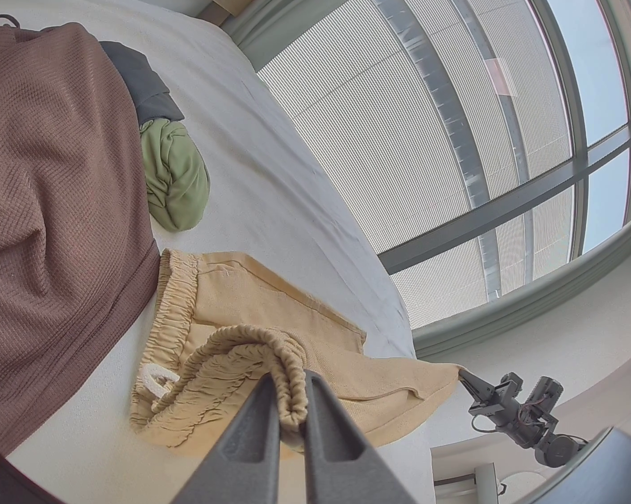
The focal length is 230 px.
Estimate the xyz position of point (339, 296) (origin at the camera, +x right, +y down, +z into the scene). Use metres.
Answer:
(0.057, 0.103, 0.535)

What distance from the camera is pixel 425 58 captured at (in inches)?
34.52

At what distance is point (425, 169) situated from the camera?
4.014 ft

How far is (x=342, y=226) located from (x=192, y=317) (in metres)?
0.761

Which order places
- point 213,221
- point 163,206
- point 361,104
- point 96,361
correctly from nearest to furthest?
point 96,361
point 163,206
point 213,221
point 361,104

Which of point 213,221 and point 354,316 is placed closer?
point 213,221

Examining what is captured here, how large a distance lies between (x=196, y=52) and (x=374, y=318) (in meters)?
0.911

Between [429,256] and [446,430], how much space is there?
4.504 feet

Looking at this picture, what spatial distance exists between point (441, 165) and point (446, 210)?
0.988 ft

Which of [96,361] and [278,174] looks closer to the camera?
[96,361]

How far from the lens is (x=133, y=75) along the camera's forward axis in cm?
15.9

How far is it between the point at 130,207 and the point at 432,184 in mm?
1451

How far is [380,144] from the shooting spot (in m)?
1.149

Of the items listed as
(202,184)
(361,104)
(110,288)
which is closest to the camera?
(110,288)

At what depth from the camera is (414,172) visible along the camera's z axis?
4.066ft

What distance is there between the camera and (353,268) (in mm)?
768

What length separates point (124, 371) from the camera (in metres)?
0.123

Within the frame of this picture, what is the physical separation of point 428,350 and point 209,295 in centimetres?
209.1

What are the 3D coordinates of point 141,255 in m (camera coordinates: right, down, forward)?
(-0.148, 0.003, 0.164)

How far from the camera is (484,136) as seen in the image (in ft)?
3.568

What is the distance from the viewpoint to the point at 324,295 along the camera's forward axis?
1.533 ft

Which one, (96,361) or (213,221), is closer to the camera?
(96,361)

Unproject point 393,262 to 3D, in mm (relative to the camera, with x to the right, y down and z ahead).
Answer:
(512, 69, 1493)
